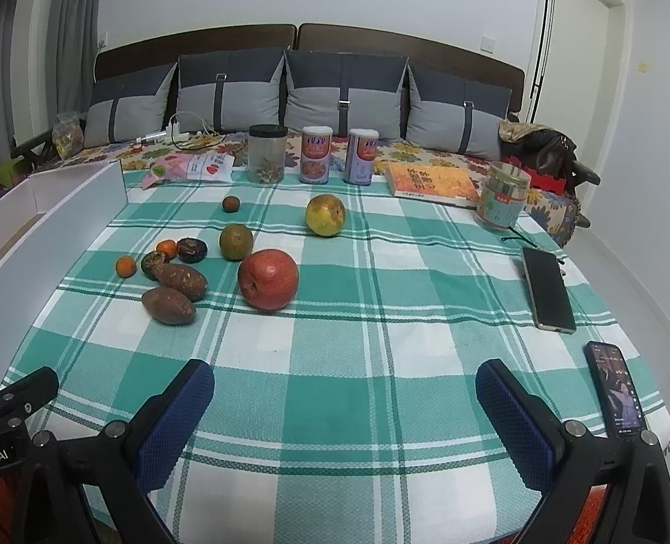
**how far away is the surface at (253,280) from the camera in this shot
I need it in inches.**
12.6 inches.

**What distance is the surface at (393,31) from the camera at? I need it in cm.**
126.2 centimeters.

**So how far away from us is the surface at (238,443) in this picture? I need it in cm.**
22.0 centimeters.

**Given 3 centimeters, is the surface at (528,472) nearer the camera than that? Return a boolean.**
False

